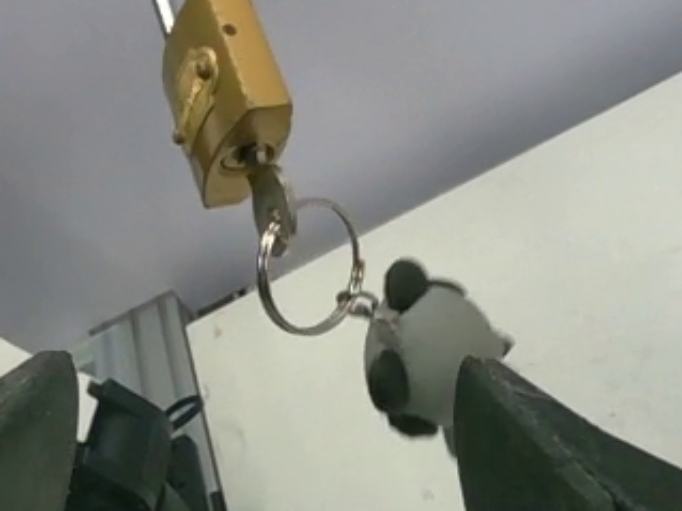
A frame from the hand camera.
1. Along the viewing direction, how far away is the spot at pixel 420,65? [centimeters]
82.2 cm
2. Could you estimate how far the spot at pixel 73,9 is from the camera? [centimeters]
70.8 cm
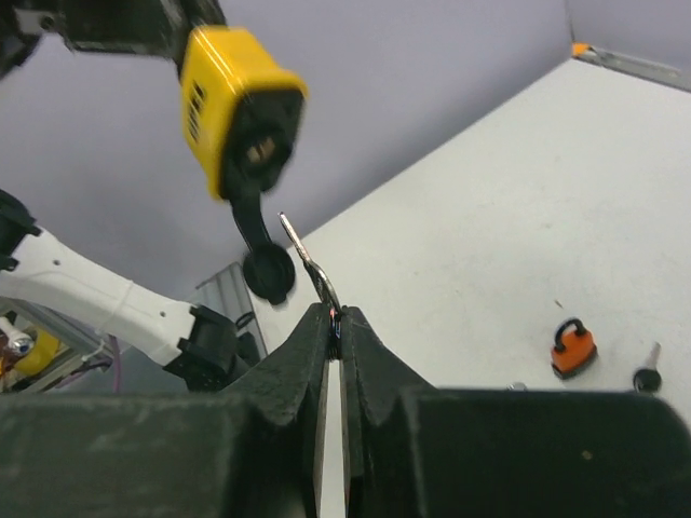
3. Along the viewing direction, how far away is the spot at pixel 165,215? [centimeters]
77.4 cm
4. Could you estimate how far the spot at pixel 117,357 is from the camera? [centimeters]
83.3 cm
